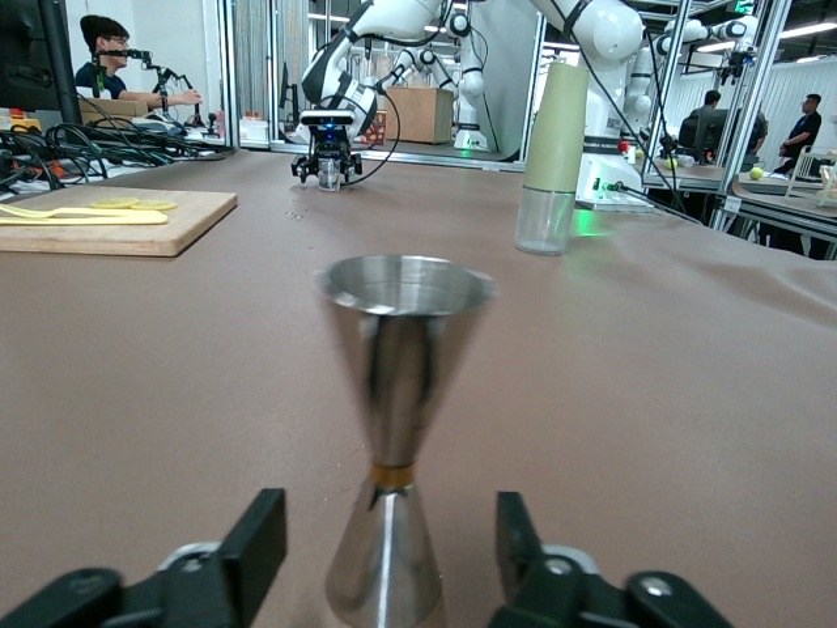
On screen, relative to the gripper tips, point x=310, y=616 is lower.
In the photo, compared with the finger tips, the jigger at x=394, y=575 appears lower.
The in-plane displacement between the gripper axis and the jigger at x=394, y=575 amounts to 2 millimeters to the right and 13 millimeters down.
